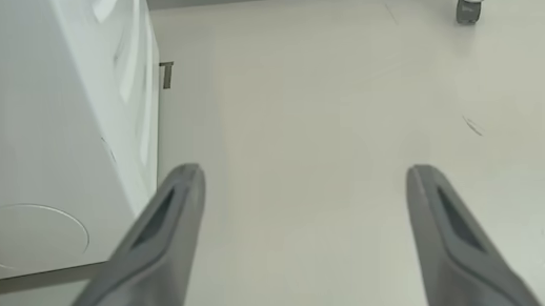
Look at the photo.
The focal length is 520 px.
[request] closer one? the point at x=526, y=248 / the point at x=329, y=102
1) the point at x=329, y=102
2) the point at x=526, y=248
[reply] 2)
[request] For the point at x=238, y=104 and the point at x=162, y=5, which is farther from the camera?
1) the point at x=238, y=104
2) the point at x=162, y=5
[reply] 2)
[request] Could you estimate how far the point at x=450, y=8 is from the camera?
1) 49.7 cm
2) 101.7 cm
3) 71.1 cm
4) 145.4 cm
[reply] 2)
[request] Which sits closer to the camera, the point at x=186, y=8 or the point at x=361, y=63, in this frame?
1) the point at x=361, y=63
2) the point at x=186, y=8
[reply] 1)
